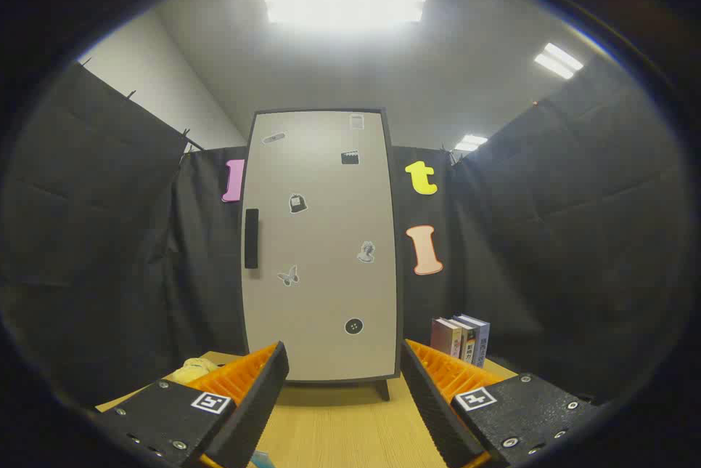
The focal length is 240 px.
Q1. Estimate the width of the tall pale cabinet at x=321, y=245: is it above 19cm? Reply YES or NO.
A1. YES.

Q2. Where the dark handle at x=251, y=239 currently is, that's where the tall pale cabinet at x=321, y=245 should go; what's the move in the camera's left/right, up/down and forward/back directions? [cm]
A2. Left 15.6cm, then up 1.5cm, then back 1.8cm.

